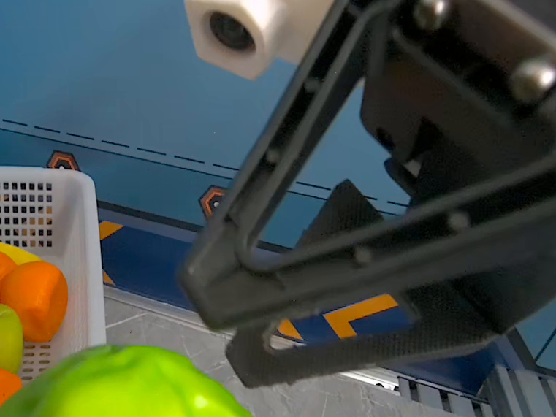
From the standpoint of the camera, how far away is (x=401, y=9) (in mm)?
108

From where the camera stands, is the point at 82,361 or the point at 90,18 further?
the point at 90,18

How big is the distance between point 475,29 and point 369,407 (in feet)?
1.541

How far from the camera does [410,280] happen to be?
3.91 inches

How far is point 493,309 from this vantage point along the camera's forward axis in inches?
6.73

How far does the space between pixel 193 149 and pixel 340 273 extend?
459 millimetres

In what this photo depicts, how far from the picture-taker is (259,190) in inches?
4.24

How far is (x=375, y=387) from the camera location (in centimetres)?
54.5

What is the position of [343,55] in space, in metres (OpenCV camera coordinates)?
(0.011, -0.029, 0.108)

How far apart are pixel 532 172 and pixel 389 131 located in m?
0.072

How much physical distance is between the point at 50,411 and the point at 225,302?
0.131 feet

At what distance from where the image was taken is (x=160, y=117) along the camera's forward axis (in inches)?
20.79

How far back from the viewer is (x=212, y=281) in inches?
4.03

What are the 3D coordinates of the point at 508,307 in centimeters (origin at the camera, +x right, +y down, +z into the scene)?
(6.0, 2.6, 16.4)

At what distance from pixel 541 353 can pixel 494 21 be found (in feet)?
1.910

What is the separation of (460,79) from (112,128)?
49.0 centimetres

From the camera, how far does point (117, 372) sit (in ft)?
0.269

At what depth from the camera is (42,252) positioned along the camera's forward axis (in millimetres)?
564

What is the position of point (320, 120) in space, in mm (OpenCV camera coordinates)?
(7, -17, 110)
